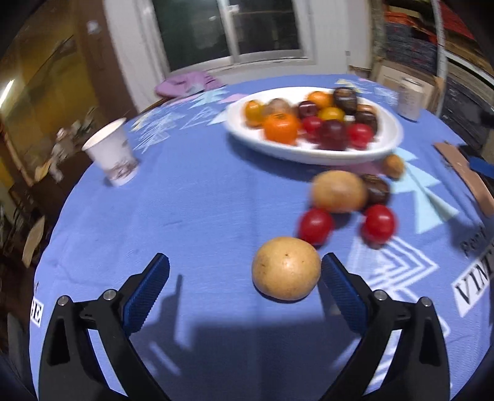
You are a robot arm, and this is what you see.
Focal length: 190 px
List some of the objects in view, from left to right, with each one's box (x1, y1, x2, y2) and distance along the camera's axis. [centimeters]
white paper cup: [82, 118, 138, 186], 20.3 cm
purple cloth: [155, 72, 224, 98], 89.2 cm
orange fruit: [244, 100, 264, 128], 23.7 cm
yellow potato: [252, 237, 321, 301], 10.1 cm
orange fruit: [262, 113, 300, 145], 18.8 cm
dark brown fruit: [297, 101, 319, 120], 22.4 cm
red tomato: [298, 208, 335, 246], 12.2 cm
red tomato: [302, 116, 323, 143], 20.2 cm
orange fruit: [307, 91, 333, 110], 24.0 cm
yellow potato: [312, 171, 368, 213], 12.1 cm
orange fruit: [318, 107, 345, 122], 20.6 cm
dark brown fruit: [319, 120, 349, 151], 16.8 cm
dark brown fruit: [333, 87, 358, 115], 19.5 cm
red tomato: [347, 123, 374, 150], 18.4 cm
dark brown fruit: [355, 111, 378, 135], 18.3 cm
red tomato: [361, 204, 396, 245], 11.2 cm
dark brown fruit: [361, 174, 390, 208], 12.9 cm

